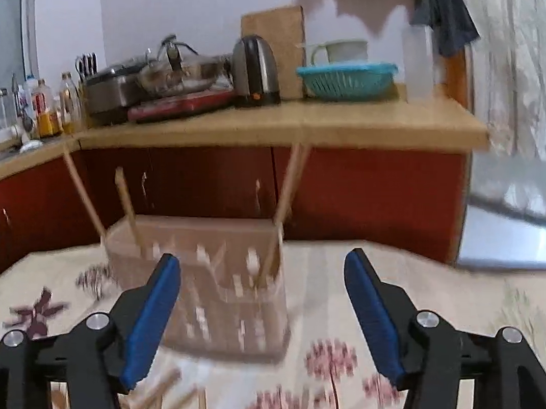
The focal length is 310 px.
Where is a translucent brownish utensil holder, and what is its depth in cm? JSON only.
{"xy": [225, 316], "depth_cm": 27.4}
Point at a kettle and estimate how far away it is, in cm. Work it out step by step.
Pixel: (253, 67)
Endpoints: (231, 73), (276, 68)
Apparent span = sqrt((276 - 231)^2 + (73 - 68)^2) = 45 px
True span ≈ 14.0 cm
Depth = focal length * true span / apparent span = 310 * 14.0 / 45 = 96.4 cm
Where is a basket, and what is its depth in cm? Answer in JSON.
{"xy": [361, 81], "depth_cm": 77.3}
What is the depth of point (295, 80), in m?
1.041
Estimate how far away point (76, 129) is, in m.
1.086
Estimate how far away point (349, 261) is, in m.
0.110
